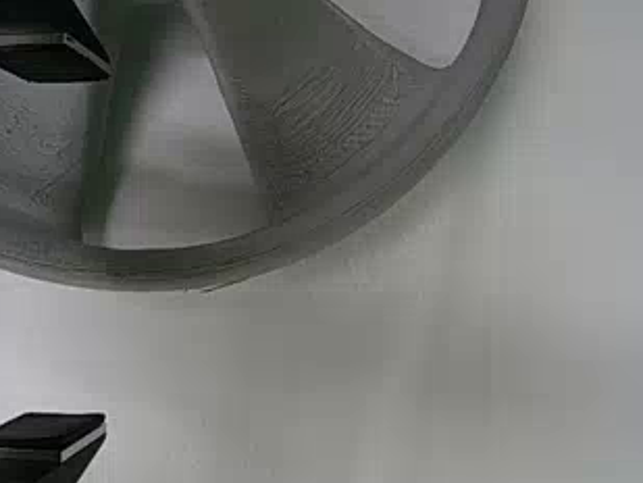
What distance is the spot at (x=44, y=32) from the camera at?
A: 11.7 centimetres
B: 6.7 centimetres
A
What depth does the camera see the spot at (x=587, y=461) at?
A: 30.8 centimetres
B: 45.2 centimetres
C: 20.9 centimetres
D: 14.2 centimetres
C
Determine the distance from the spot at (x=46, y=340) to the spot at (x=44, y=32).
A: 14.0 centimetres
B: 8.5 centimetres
A
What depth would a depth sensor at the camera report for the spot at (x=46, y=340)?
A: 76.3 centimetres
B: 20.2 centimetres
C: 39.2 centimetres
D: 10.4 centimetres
B
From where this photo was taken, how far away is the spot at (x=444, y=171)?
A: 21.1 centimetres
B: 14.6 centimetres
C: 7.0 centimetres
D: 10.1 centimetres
A
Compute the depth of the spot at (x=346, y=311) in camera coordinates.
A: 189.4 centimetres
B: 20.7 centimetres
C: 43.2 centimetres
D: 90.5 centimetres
B
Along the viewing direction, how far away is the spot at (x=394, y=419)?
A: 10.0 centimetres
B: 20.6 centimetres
B
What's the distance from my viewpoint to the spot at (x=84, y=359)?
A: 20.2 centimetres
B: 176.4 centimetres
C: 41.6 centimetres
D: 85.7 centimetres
A
